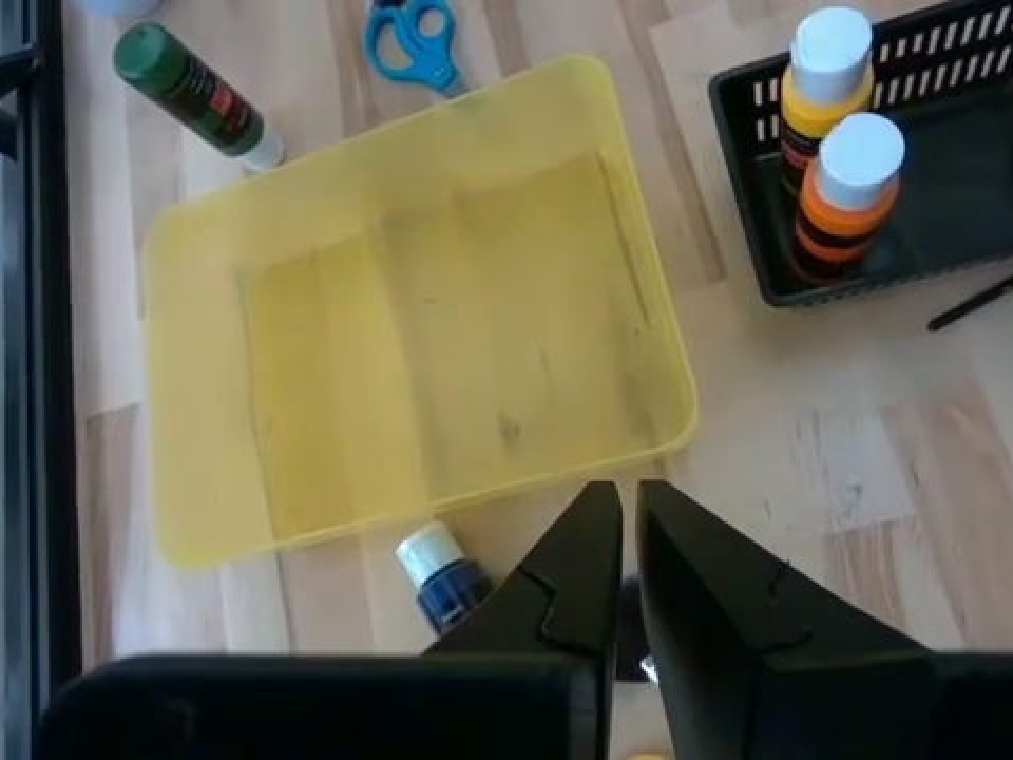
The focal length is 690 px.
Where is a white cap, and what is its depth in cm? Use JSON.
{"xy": [834, 39], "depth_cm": 24.0}
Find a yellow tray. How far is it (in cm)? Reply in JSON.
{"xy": [416, 351], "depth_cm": 37.2}
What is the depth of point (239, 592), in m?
0.370
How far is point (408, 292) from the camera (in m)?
0.382
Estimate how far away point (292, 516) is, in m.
0.372
